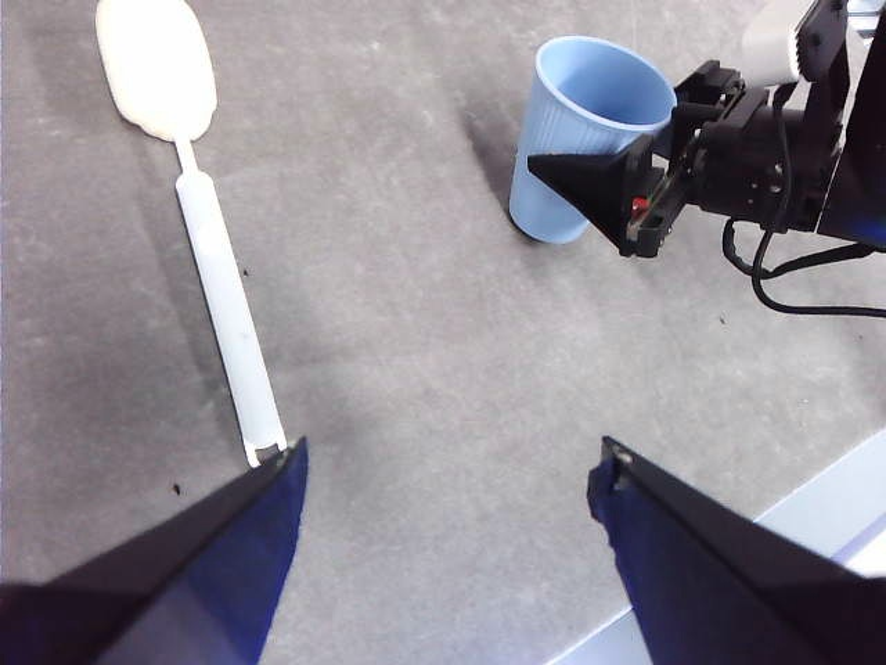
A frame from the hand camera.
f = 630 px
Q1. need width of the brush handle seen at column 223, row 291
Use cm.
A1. 1.9 cm.

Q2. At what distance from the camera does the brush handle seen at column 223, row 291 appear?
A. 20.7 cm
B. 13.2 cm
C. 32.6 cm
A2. C

